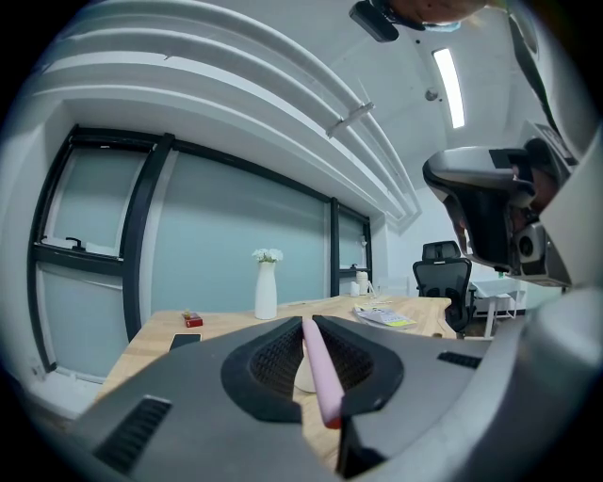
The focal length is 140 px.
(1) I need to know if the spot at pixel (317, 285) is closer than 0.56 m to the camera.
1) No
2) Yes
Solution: 1) No
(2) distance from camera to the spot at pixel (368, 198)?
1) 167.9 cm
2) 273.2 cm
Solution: 1) 167.9 cm
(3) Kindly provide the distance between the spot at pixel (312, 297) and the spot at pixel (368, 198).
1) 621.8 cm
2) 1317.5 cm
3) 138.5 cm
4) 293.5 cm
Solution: 3) 138.5 cm
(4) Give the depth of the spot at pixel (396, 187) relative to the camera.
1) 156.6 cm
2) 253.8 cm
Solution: 1) 156.6 cm
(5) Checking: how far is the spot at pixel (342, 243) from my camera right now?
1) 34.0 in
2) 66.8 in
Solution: 2) 66.8 in
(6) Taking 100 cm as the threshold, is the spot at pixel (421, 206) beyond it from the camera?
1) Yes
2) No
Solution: 1) Yes
